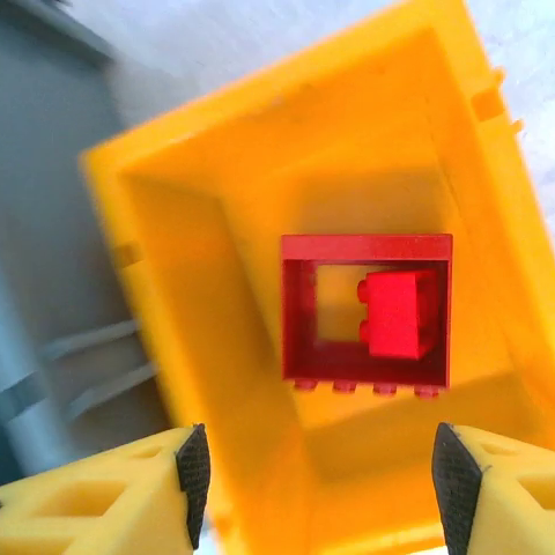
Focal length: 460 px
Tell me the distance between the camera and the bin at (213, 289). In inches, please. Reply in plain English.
Somewhere near 6.8 inches.

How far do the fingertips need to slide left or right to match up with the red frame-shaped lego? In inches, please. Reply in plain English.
Estimate: 0.2 inches left.

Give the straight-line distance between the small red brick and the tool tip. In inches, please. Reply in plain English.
Estimated at 3.2 inches.

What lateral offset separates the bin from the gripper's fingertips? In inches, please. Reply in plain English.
1.6 inches left, more or less.

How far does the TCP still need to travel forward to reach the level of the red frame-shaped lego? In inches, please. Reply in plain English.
3.9 inches forward.

